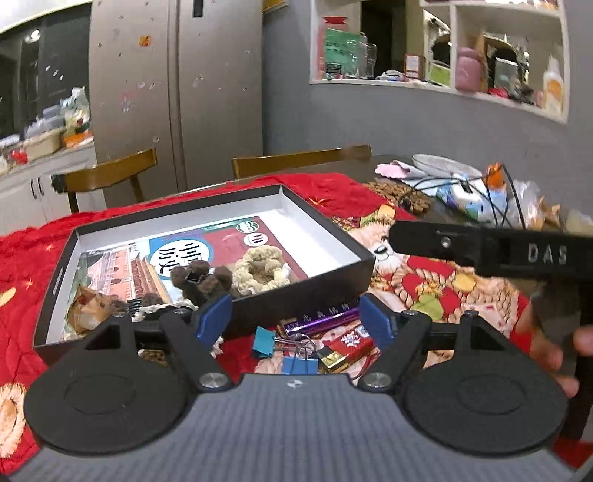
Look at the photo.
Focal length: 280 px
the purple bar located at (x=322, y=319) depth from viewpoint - 0.227 metres
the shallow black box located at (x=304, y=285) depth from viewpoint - 0.221 metres
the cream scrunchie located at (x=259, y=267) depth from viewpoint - 0.276 metres
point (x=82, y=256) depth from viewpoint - 0.286 metres
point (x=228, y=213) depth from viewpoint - 0.388 metres
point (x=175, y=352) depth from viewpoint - 0.072 metres
